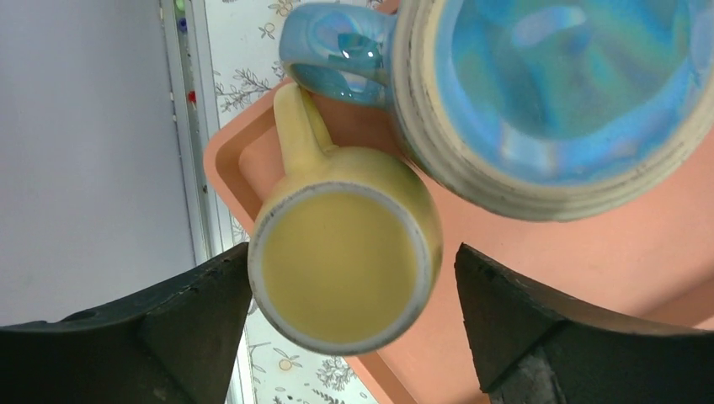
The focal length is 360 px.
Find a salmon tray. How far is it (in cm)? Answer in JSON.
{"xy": [607, 269], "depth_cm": 20.3}
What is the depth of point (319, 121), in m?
0.14
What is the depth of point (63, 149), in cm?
18.2
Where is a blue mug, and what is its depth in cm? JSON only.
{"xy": [564, 93], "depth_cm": 8.6}
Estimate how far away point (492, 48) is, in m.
0.09
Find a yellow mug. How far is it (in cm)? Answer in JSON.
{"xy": [341, 278], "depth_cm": 10.9}
